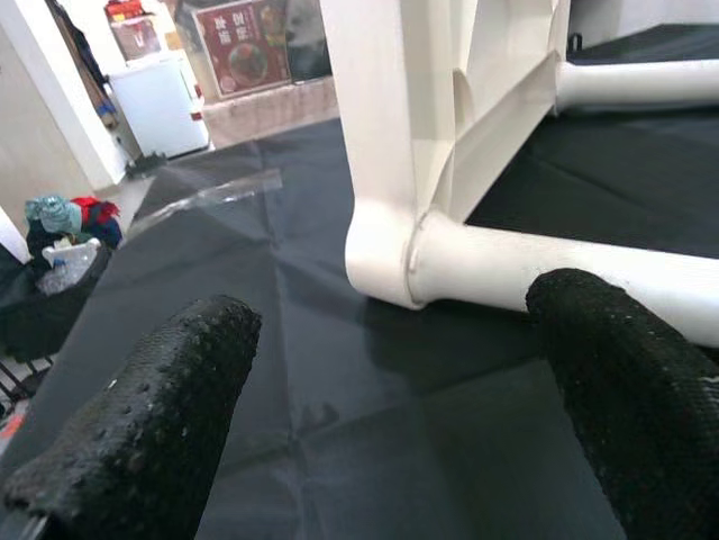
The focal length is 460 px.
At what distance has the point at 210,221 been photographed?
40.9 cm

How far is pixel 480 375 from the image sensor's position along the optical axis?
0.637 ft

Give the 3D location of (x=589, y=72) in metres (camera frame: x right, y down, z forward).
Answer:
(0.212, -0.185, 0.426)

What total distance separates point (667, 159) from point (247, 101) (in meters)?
0.907

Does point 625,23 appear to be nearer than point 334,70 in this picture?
No

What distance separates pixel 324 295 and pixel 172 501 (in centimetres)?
20.8

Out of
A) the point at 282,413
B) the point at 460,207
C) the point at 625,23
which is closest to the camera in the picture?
the point at 282,413

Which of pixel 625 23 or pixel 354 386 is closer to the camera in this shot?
pixel 354 386

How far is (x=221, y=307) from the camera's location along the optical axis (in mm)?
87

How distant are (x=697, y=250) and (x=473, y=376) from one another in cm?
14.6

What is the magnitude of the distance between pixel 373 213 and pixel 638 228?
0.161m

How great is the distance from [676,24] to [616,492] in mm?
907

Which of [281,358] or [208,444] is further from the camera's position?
[281,358]

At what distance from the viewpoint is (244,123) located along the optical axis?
1.052 m

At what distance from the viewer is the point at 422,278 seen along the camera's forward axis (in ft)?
0.715

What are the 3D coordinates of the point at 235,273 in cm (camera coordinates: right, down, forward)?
(-8.9, 0.4, 31.5)

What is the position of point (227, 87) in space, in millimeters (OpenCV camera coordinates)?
(-316, -419, 1045)

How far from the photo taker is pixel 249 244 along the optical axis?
0.351 meters

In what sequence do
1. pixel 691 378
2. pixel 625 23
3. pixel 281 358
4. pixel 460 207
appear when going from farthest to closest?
pixel 625 23
pixel 460 207
pixel 281 358
pixel 691 378

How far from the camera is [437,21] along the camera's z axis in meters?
0.195

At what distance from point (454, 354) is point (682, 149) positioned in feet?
0.893

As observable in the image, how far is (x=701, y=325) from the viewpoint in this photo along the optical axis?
6.61 inches

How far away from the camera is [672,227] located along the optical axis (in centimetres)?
25.8
